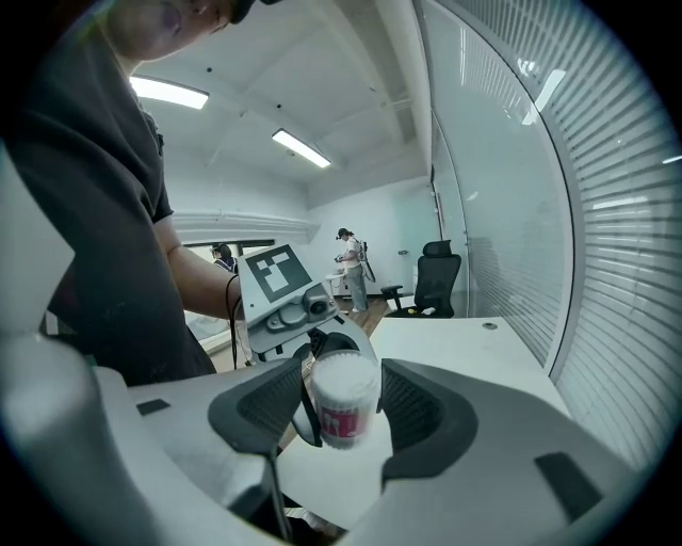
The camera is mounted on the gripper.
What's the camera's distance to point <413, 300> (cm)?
The camera is separated from point <413, 300> by 183.6 cm.

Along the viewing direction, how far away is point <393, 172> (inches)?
The distance from the camera to point <393, 172> is 114.8 in.

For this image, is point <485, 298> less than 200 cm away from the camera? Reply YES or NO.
YES.

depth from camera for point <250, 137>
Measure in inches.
The estimated depth of point <250, 137> from the camera is 74.6 in.

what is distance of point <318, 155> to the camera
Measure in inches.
From the lens, point <318, 155> is about 85.5 in away.

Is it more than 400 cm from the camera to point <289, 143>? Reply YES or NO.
NO.

